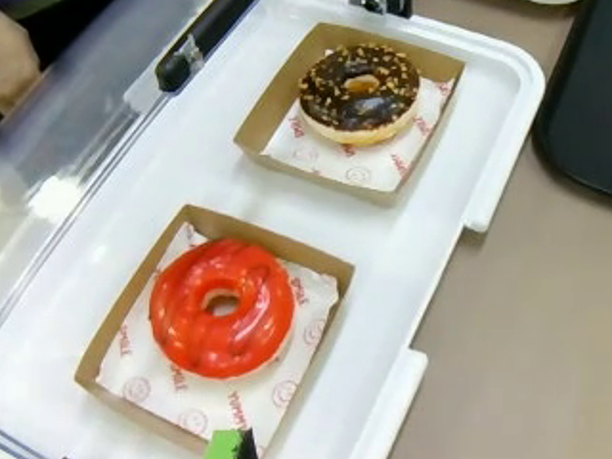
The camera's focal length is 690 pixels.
Operator: The white tray at <329, 450> stays where it is. Does the red-glazed donut need to be moved left or right to reach it?
a: left b: right
Robot: b
Operator: Which side of the image would the shallow brown cardboard holder at <211, 224> move toward on its way to the white tray at <329, 450>, the left or the right?
a: left b: right
Robot: b
Operator: Is the red-glazed donut less than 8.6 in wide from edge to edge?
a: Yes b: No
Robot: a
Operator: In the image, to move the white tray at <329, 450> to the shallow brown cardboard holder at <211, 224>, is the direction down or up?
a: down b: up
Robot: b
Operator: Toward the red-glazed donut, does the shallow brown cardboard holder at <211, 224> need to move up or down in the image?
a: up b: down
Robot: b
